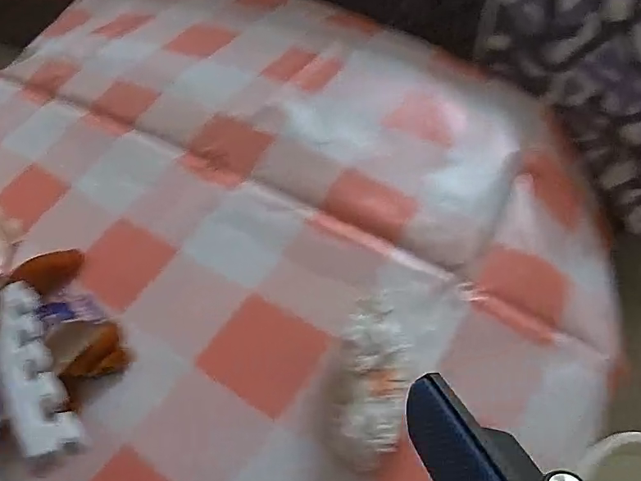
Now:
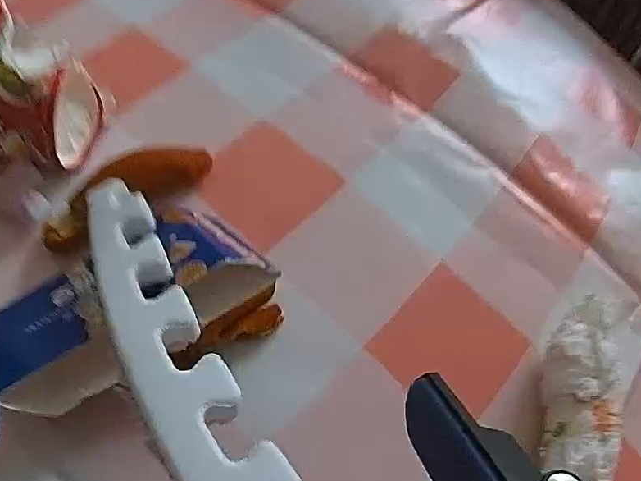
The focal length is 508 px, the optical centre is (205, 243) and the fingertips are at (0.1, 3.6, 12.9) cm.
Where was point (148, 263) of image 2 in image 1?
[18, 331]
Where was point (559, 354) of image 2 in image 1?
[345, 341]
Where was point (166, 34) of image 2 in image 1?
[54, 164]
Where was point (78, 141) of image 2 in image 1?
out of view
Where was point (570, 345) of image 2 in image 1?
[351, 333]
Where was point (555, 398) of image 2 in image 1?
[343, 376]
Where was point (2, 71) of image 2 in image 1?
out of view
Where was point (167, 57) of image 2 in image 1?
[55, 183]
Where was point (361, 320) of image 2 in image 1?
[190, 345]
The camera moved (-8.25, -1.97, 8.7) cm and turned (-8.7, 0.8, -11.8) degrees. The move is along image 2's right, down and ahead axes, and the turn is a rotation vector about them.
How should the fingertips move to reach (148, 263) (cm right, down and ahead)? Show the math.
Match in image 1: (18, 331)
Lens distortion: too large to triangulate
Depth by eye ≈ 15.6 cm
Right of the camera = (x − centre x) × depth ÷ focal length = (148 − 205) × 15.6 ÷ 508 = -1.8 cm
Down from the camera = (y − centre y) × depth ÷ focal length = (263 − 243) × 15.6 ÷ 508 = 0.6 cm
Offset = (right, down, depth) − fingertips = (-1.8, 0.6, 15.6) − (0.1, 3.6, 12.9) = (-1.9, -3.0, 2.7) cm
Would the fingertips close on that exact spot? no
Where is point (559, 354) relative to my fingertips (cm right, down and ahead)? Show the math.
Match in image 1: (345, 341)
Lens distortion: too large to triangulate
Depth by eye ≈ 16.3 cm
Right of the camera ≈ 14.1 cm
Down from the camera ≈ 4.4 cm
Offset = (right, down, depth) − fingertips = (14.1, 4.4, 16.3) − (0.1, 3.6, 12.9) = (14.0, 0.8, 3.4) cm
Would the fingertips close on that exact spot? no
